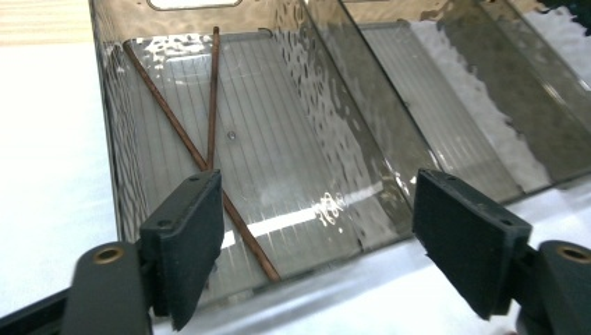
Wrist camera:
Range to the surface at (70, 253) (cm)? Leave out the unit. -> 19.6
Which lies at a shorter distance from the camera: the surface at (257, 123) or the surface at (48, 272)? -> surface at (48, 272)
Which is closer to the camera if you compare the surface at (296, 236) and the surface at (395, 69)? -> surface at (296, 236)
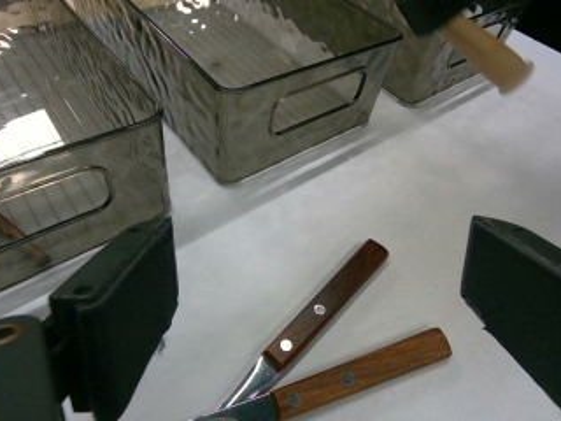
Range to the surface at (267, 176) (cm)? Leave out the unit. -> 27.1
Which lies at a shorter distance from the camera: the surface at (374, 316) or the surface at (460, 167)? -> surface at (374, 316)
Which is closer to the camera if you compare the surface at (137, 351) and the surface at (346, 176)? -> surface at (137, 351)
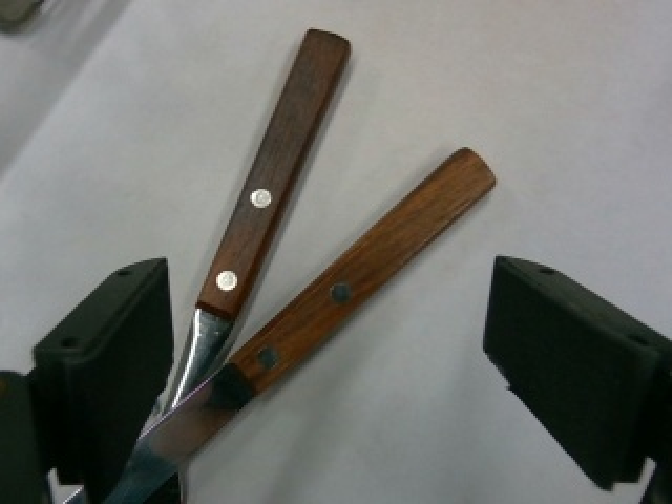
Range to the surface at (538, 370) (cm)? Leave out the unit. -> 8.5
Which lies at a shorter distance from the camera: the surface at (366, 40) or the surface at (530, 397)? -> surface at (530, 397)
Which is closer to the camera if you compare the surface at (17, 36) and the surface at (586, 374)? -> surface at (586, 374)
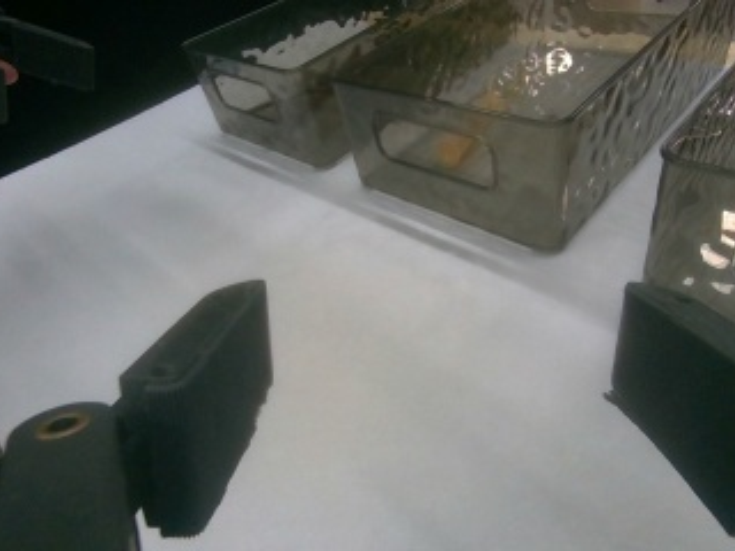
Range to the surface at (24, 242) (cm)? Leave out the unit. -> 38.8
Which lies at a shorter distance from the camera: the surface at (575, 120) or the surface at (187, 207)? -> surface at (575, 120)
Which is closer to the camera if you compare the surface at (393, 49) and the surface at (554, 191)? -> surface at (554, 191)
